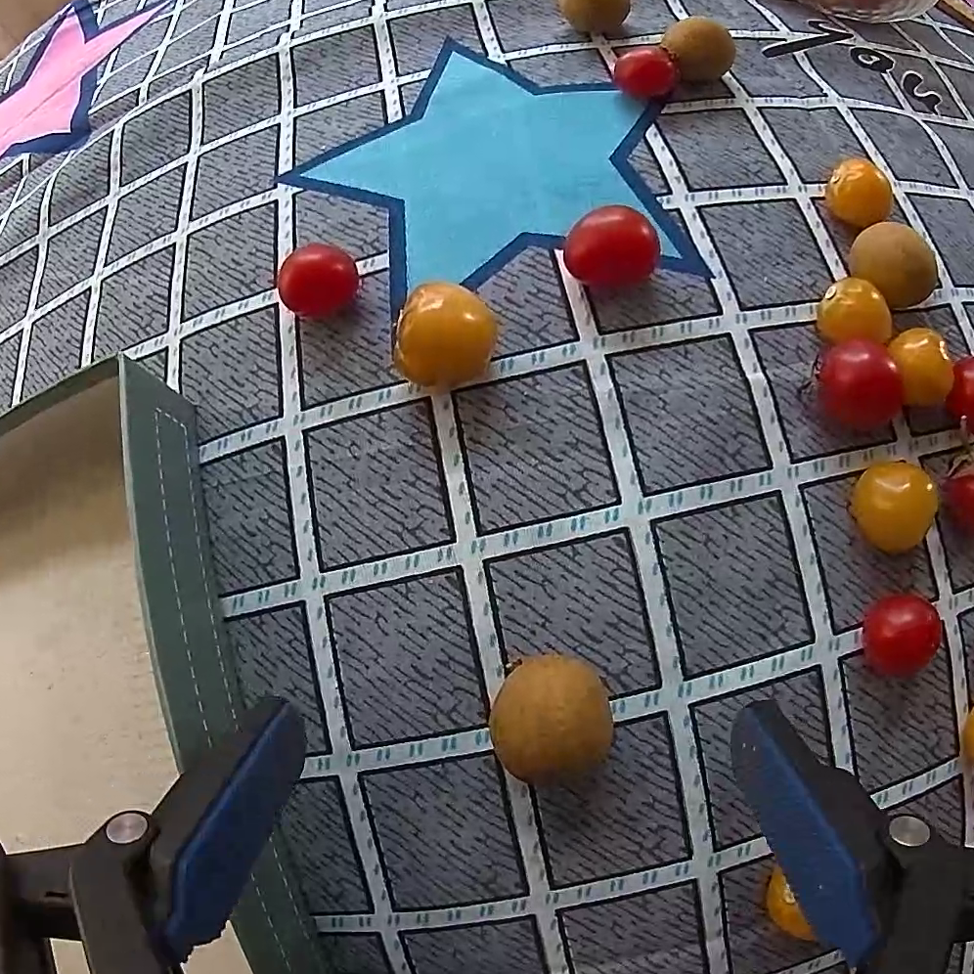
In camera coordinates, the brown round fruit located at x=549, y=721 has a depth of 0.113 meters.
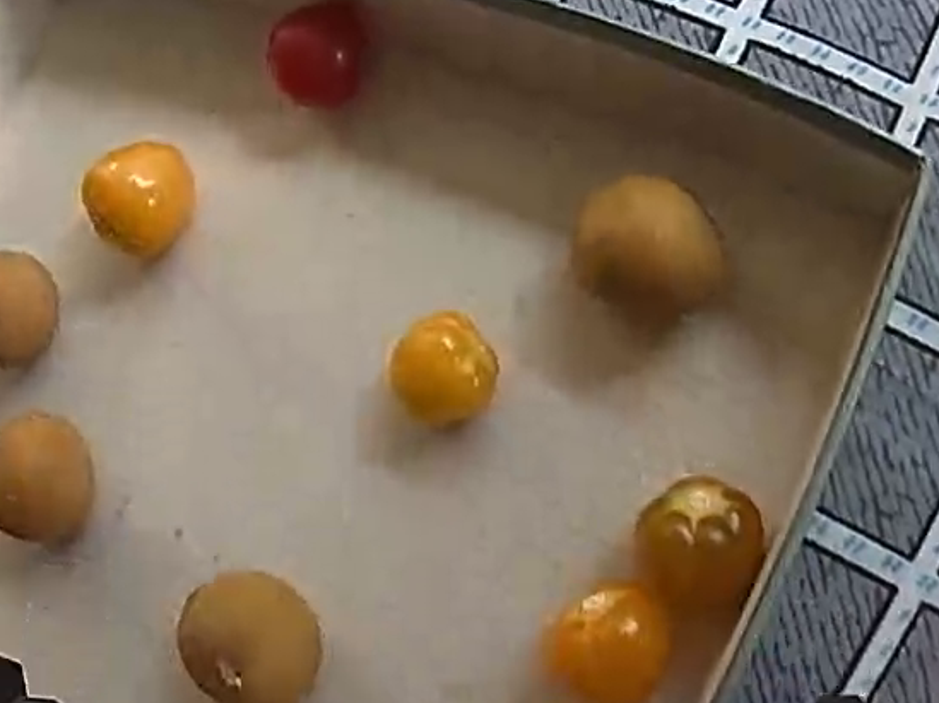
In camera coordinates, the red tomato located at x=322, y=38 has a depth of 0.200 meters.
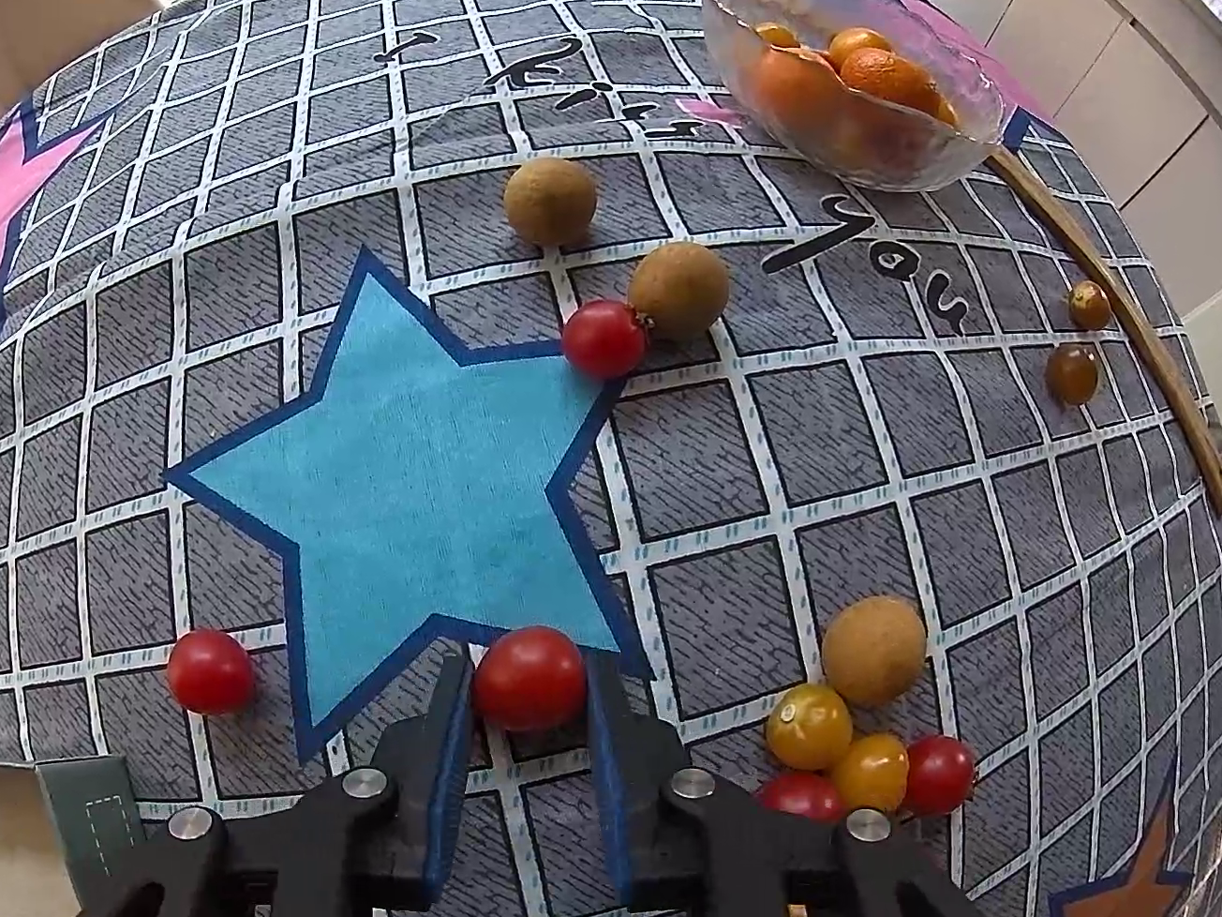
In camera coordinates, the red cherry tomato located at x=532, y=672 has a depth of 0.112 meters.
